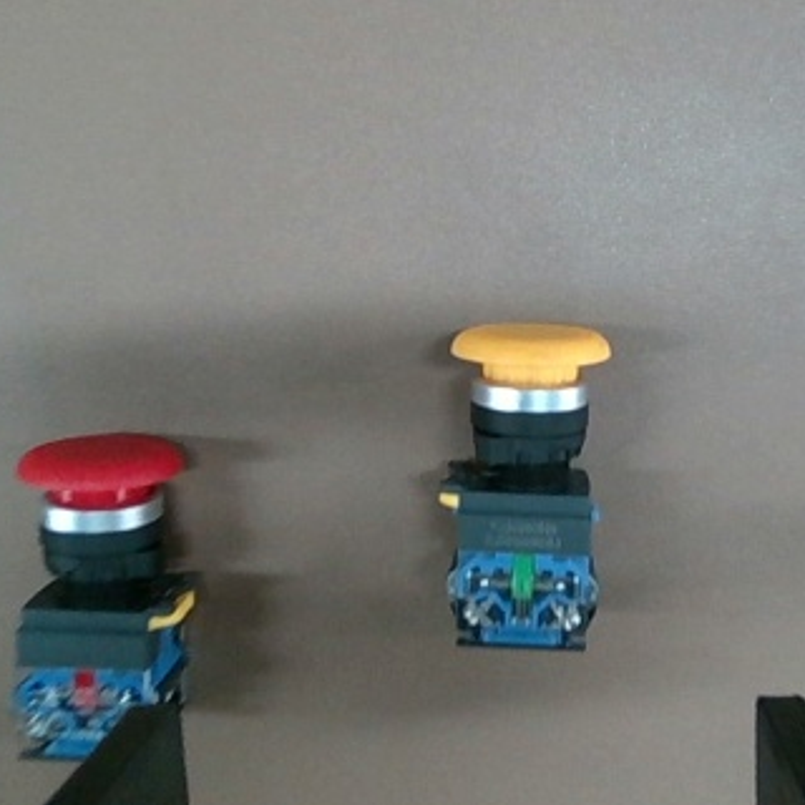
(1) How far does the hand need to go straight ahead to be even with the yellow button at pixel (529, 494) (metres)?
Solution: Still 0.077 metres.
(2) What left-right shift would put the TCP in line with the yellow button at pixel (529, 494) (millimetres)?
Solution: That's 10 millimetres to the right.
